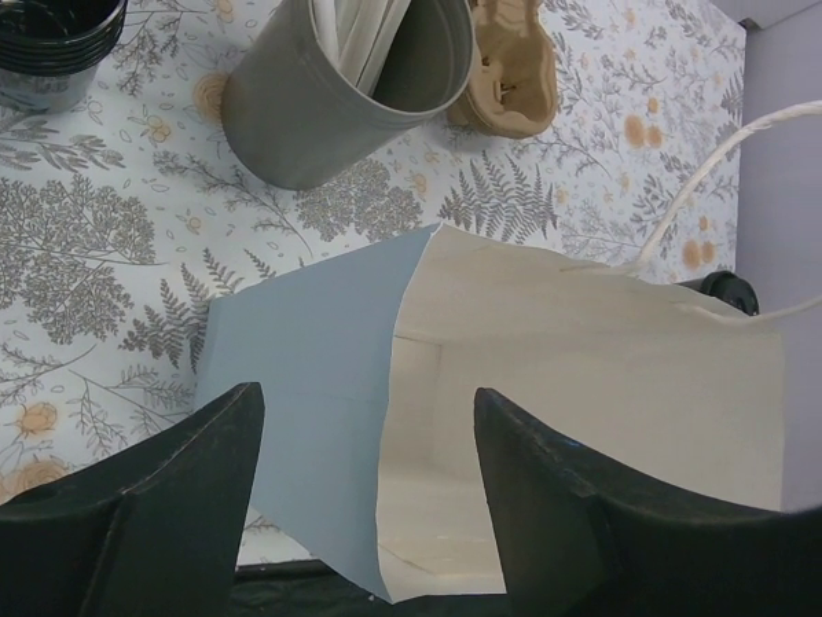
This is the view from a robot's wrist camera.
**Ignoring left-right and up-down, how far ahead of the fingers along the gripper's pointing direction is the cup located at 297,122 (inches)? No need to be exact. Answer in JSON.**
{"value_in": 9}

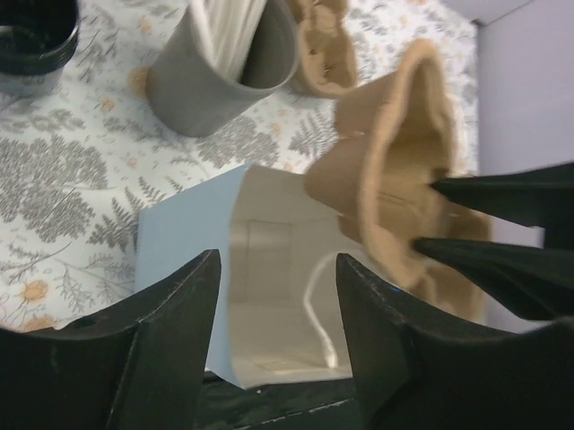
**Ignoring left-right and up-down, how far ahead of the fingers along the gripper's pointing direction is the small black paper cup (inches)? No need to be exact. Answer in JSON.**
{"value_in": 10}

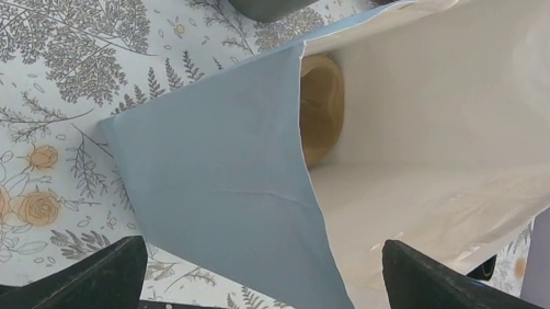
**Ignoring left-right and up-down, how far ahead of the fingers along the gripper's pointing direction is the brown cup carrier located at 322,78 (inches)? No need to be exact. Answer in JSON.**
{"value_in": 11}

